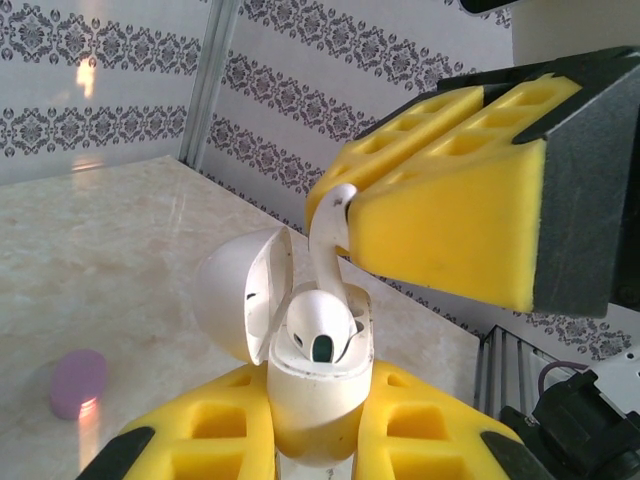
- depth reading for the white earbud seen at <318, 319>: 3in
